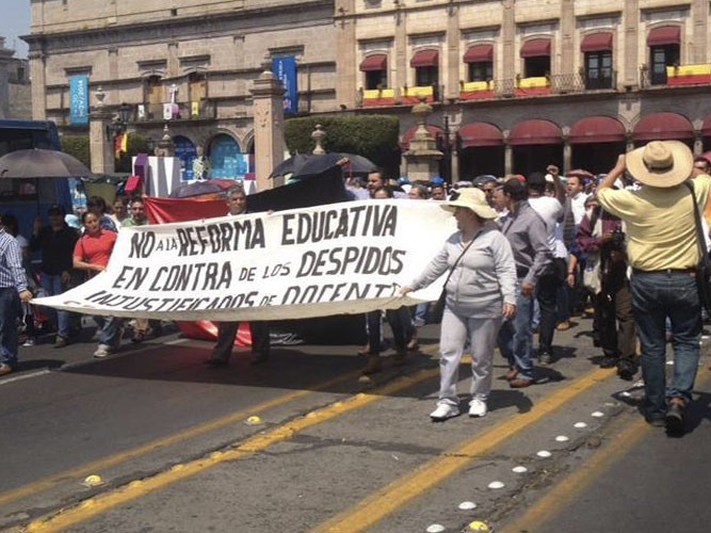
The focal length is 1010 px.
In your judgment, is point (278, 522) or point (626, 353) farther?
point (626, 353)

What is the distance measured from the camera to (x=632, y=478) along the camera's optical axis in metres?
5.81

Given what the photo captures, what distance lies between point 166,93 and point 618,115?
1050 inches

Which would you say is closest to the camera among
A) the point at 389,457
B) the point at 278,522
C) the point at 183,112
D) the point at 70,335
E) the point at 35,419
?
the point at 278,522

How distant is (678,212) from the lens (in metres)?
6.76

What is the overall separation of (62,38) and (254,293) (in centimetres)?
5743

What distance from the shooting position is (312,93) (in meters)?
54.2

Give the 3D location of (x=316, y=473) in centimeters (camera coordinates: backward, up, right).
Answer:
(-604, -124, -24)

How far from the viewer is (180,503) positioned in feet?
18.2

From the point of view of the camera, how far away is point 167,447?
22.3 feet

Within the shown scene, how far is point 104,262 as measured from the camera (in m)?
11.2

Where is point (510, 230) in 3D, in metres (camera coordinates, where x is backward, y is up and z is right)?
(-8.64, 0.31, 1.33)

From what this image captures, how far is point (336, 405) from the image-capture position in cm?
788

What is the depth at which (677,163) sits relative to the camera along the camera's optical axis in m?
6.76

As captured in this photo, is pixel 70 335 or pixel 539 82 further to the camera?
pixel 539 82

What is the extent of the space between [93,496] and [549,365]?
16.3 feet

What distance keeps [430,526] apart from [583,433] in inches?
83.0

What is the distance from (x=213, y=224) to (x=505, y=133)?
131 feet

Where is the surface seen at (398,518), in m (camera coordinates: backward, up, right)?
(-5.21, -1.30, 0.22)

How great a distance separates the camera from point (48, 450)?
6.90 metres

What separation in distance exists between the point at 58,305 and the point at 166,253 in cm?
116

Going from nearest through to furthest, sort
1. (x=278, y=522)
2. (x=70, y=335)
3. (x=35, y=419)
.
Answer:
(x=278, y=522)
(x=35, y=419)
(x=70, y=335)

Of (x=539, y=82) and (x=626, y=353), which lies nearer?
(x=626, y=353)
